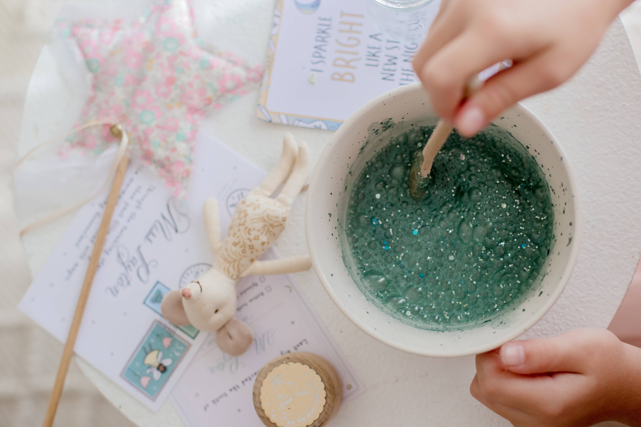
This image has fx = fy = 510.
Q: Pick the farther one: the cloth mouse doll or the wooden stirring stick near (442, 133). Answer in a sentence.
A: Checking the cloth mouse doll against the wooden stirring stick near (442, 133), the farther from the camera turns out to be the cloth mouse doll.
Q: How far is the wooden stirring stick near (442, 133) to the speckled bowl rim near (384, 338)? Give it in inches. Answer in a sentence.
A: The actual distance between the wooden stirring stick near (442, 133) and the speckled bowl rim near (384, 338) is close to 4.2 in.
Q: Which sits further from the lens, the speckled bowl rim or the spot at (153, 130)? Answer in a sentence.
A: Of the spot at (153, 130) and the speckled bowl rim, the more remote from the camera is the spot at (153, 130).
